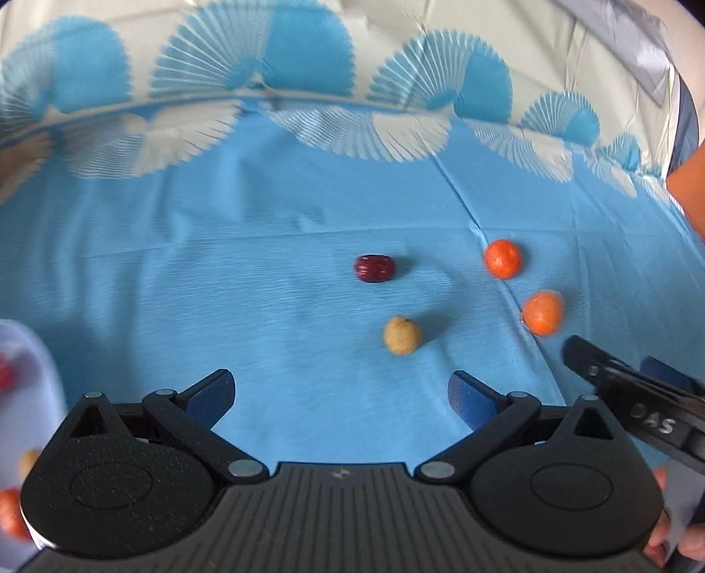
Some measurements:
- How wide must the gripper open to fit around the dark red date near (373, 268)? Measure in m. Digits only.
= 0.022
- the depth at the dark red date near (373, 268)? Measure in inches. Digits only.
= 9.7
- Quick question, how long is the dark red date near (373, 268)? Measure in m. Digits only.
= 0.033
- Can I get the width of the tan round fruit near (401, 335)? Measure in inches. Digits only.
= 1.1
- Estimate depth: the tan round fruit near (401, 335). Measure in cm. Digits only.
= 21.5
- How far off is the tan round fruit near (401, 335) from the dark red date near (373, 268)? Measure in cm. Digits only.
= 5.9
